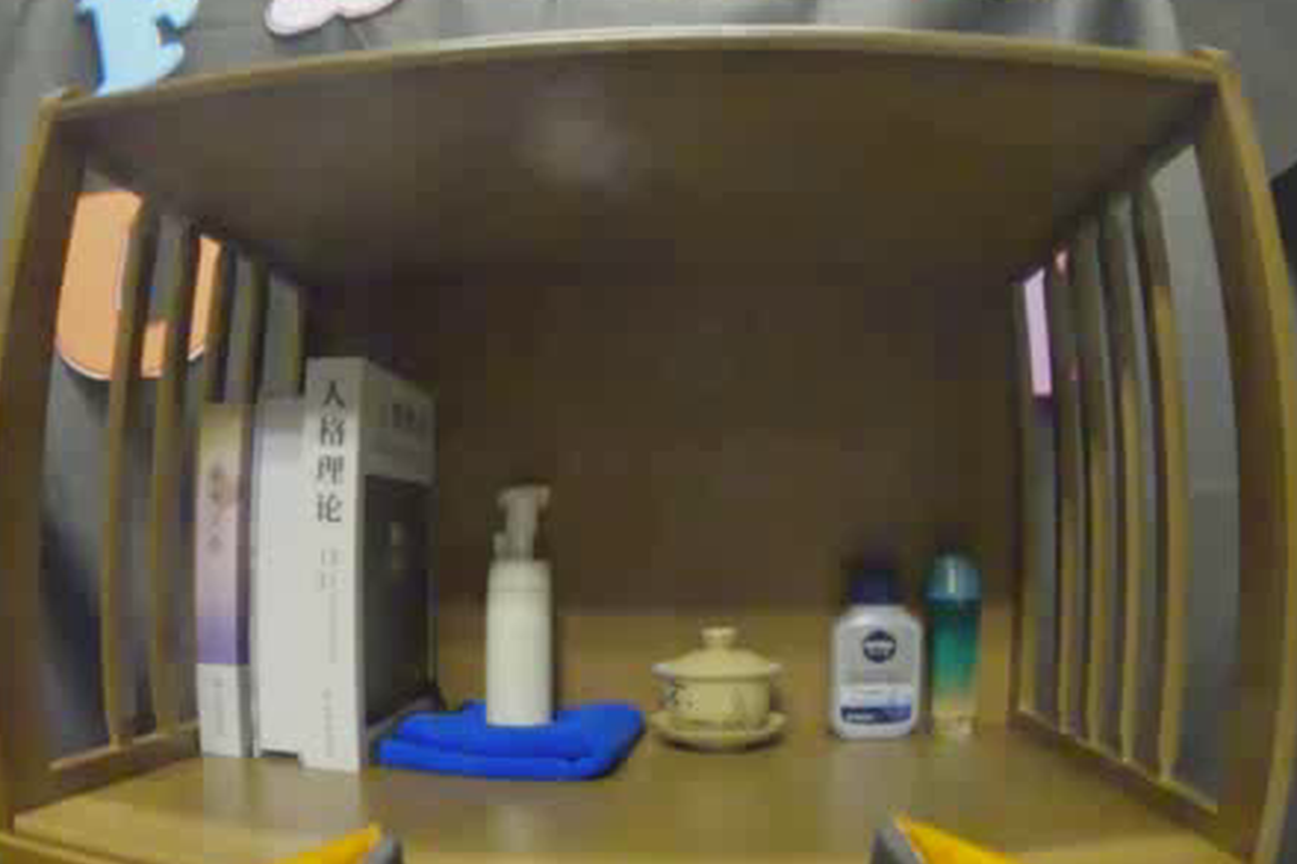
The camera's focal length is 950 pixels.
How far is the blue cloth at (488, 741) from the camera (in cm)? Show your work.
Real size: about 15.1 cm
Opposite edges: (381, 741), (635, 741)
Apparent size = 635 - 381 = 254 px
Depth = focal length * real size / apparent size = 950 * 15.1 / 254 = 56.5 cm
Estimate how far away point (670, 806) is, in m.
0.47
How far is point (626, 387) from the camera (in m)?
0.68
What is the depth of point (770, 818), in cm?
44.0
